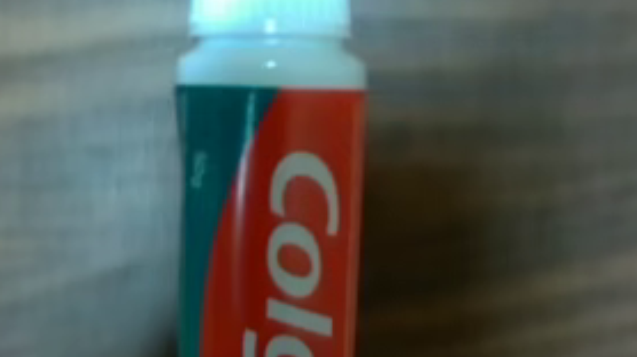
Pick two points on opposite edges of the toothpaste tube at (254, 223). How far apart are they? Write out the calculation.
Physical size ≈ 1.8 cm
Edge pixels: (184, 223), (358, 223)
Apparent size = 358 − 184 = 174 px
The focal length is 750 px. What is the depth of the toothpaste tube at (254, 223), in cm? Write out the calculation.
Distance = focal length × physical size ÷ apparent size = 750 × 1.8 ÷ 174 = 7.8 cm
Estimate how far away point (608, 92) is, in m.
0.094
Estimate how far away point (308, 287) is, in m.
0.076
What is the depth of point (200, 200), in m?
0.077
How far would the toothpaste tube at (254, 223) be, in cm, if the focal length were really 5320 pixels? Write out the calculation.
Distance = focal length × physical size ÷ apparent size = 5320 × 1.8 ÷ 174 = 55.0 cm
